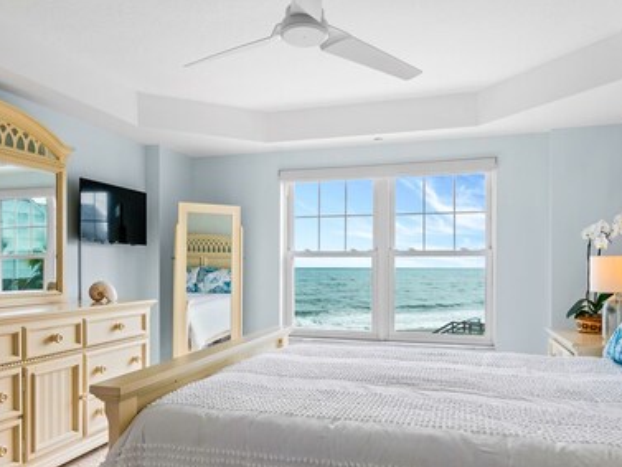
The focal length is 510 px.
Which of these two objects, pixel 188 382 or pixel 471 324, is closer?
pixel 188 382

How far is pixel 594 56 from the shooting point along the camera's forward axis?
3133 mm

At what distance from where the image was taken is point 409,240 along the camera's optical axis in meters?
4.67

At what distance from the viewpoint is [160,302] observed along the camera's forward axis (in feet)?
15.1

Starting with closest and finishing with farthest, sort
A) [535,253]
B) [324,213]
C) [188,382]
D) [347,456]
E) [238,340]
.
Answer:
[347,456] → [188,382] → [238,340] → [535,253] → [324,213]

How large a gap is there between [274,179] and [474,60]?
84.7 inches

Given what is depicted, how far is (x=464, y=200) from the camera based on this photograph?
4.54 meters

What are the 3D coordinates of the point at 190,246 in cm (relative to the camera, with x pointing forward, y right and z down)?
(462, -109, 13)

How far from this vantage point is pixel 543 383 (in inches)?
77.6

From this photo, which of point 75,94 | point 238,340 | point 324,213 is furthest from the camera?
point 324,213

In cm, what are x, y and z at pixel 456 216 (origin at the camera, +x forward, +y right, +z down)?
(456, 128, -14)

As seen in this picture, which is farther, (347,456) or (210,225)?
(210,225)

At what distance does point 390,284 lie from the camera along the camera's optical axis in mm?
4634

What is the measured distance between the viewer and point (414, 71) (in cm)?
266

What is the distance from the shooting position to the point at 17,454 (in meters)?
2.51

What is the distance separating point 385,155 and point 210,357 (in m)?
2.89

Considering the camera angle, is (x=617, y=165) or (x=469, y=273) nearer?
(x=617, y=165)

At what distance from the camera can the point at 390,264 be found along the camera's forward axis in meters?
4.66

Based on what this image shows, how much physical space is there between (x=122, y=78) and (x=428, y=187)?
8.75 feet

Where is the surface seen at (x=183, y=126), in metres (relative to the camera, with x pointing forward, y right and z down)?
(4.20, -1.03, -0.86)

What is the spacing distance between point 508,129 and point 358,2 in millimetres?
1976

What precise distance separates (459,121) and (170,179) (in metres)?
2.58

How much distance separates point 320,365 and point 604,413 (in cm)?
112
